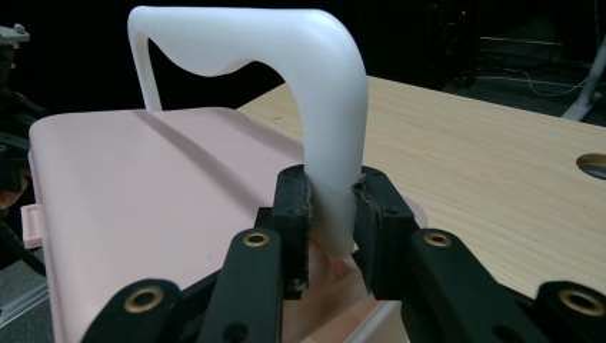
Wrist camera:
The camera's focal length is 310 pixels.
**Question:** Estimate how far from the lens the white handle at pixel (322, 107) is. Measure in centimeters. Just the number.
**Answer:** 8.3

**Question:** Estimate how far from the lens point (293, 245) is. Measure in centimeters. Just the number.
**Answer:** 7.5

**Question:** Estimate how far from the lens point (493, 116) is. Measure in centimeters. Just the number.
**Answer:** 45.9

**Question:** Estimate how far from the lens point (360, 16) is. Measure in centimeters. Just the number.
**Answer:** 155.3

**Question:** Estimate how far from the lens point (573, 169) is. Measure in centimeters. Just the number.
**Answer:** 35.4

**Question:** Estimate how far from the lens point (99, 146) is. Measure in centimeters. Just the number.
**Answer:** 18.3

